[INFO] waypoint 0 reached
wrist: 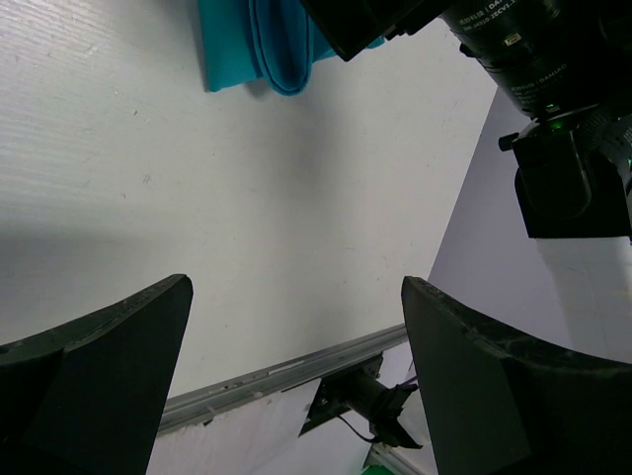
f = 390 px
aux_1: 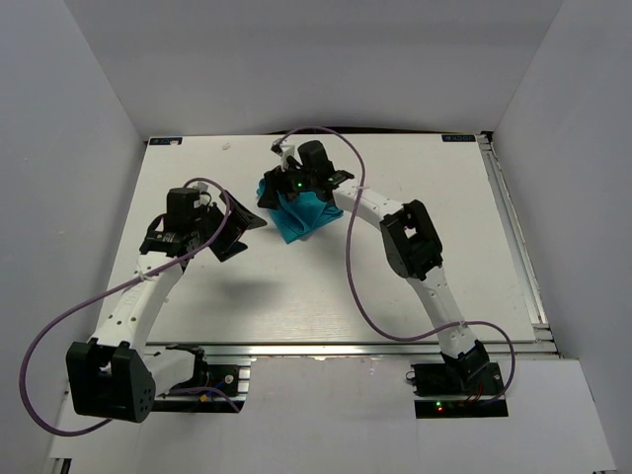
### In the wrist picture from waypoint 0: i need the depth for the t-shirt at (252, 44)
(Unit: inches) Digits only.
10.6

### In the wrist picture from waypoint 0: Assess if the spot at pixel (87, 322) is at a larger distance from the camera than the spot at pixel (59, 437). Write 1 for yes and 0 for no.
1

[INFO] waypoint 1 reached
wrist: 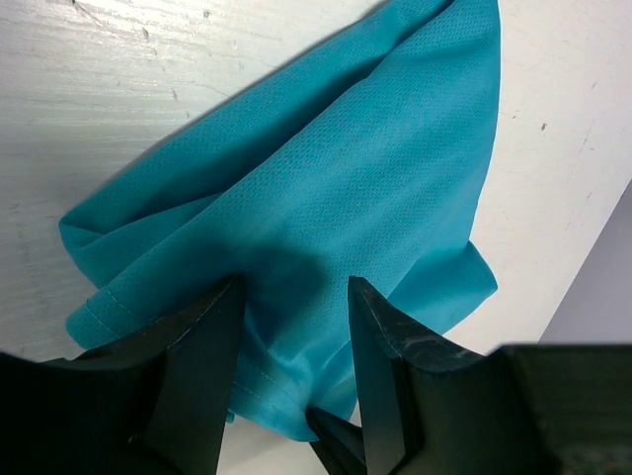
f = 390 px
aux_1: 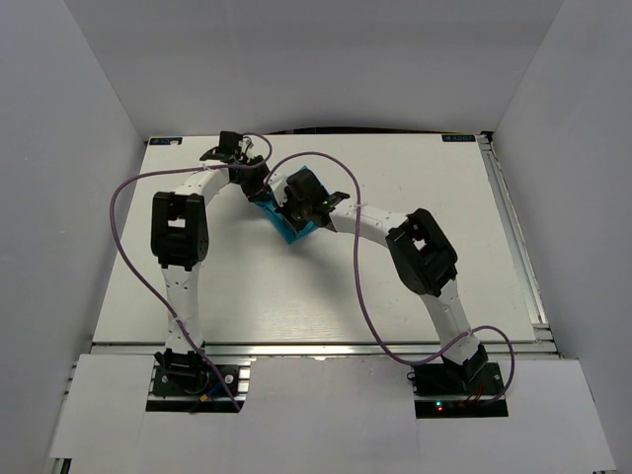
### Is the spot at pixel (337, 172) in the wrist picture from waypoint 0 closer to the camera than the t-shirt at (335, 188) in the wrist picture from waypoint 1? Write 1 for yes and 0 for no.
0

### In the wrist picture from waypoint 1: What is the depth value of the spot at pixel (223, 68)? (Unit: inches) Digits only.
5.2

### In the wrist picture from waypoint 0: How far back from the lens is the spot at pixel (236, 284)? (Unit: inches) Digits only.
14.9

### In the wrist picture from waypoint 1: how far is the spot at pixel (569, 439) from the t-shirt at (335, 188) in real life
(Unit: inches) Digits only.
5.3

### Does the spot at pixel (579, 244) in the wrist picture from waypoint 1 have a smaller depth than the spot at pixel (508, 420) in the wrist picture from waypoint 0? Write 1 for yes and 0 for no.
0

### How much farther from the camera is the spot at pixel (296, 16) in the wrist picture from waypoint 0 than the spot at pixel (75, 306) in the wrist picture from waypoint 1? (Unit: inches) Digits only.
5.2

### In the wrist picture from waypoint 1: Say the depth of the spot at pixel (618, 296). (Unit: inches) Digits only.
26.0

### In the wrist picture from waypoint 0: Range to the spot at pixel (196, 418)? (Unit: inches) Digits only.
15.6

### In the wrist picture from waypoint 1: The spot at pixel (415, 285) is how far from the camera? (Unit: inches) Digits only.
9.5

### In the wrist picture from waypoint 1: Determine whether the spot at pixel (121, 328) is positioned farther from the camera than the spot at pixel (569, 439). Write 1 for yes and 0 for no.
1

